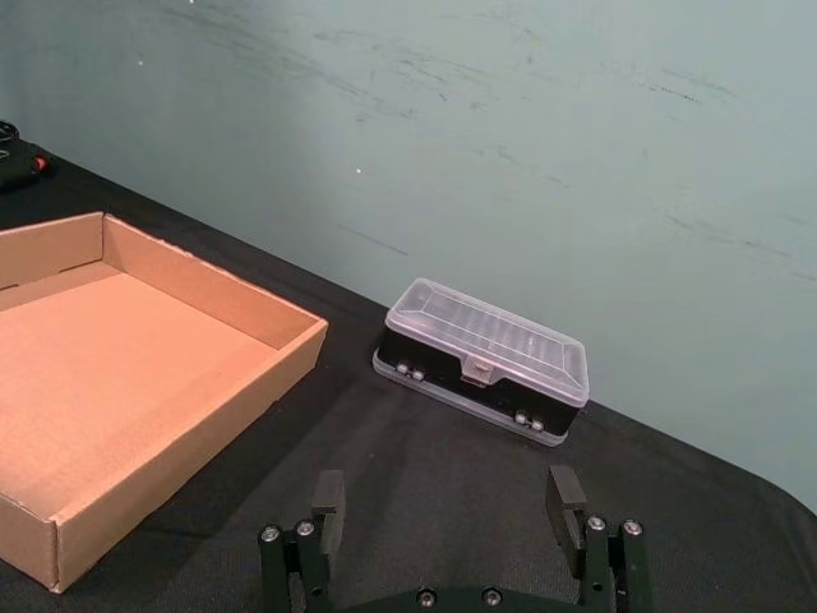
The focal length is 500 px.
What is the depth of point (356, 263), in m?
0.780
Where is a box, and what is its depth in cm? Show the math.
Position in the image: (480, 358)
Edge pixels: (386, 320), (587, 403)
Apparent size = sqrt((587 - 386)^2 + (403 - 320)^2) = 217 px
Physical size ≈ 15.3 cm
Distance = focal length * physical size / apparent size = 500 * 15.3 / 217 = 35.3 cm
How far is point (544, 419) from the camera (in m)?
0.363
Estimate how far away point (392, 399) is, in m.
0.359
